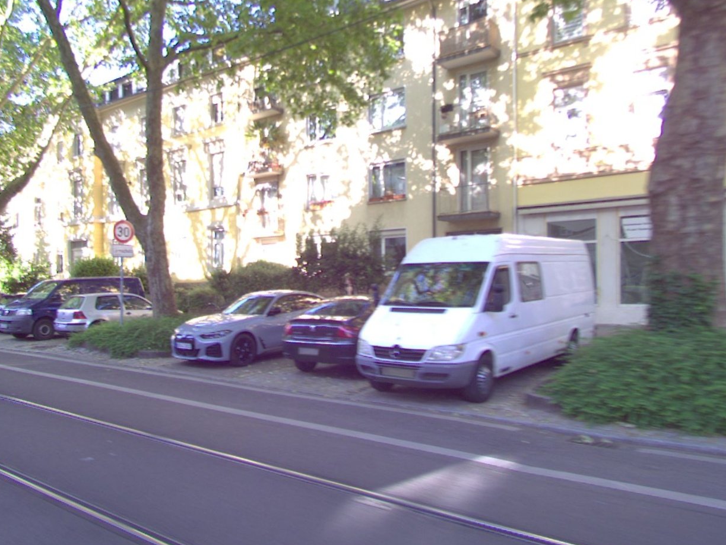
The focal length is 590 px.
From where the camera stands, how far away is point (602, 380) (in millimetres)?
7637

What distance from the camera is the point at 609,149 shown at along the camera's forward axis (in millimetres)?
19603

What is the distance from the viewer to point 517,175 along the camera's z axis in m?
21.3

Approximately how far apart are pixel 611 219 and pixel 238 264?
16.9 metres

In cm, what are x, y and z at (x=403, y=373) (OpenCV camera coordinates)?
(54, 136, 832)

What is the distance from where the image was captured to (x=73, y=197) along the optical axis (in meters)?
37.4

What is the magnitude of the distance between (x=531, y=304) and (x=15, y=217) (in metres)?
45.9

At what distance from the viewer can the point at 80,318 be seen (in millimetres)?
16325

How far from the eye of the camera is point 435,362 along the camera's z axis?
26.9 feet

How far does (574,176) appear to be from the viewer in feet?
66.0

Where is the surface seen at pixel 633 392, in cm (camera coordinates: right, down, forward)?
(318, 138, 733)

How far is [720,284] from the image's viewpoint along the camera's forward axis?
27.4ft

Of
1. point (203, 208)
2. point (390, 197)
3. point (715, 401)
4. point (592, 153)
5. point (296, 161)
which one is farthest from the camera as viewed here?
point (203, 208)

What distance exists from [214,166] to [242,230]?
4.12 m

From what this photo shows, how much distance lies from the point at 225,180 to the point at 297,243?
6.03 meters

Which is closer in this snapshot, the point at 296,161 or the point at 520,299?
the point at 520,299

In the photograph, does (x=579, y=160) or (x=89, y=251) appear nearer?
(x=579, y=160)

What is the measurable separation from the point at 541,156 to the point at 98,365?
1550 centimetres

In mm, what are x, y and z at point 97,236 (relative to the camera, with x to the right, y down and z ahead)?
(-16805, -2214, 36094)

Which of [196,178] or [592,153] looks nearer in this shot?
[592,153]

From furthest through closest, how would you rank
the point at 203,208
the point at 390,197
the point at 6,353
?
the point at 203,208
the point at 390,197
the point at 6,353

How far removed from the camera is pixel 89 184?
36.2m

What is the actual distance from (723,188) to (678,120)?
103 centimetres
